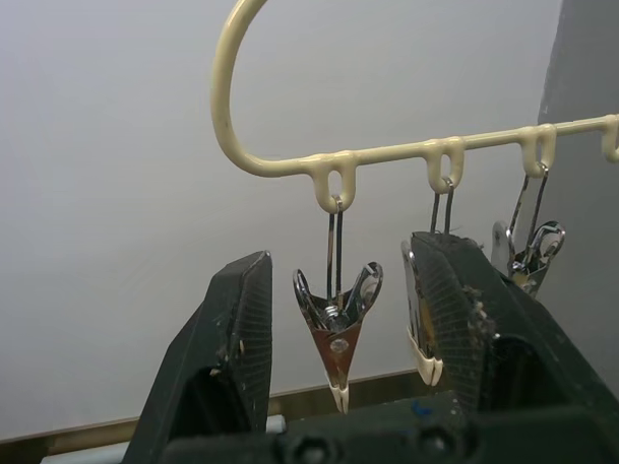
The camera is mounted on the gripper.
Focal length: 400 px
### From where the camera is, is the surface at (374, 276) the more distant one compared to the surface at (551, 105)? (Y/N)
N

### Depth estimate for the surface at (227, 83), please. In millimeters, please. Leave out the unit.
94

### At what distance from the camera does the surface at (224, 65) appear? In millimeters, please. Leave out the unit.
94

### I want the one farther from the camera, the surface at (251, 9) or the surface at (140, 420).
surface at (251, 9)

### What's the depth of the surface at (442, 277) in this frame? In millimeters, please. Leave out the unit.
82

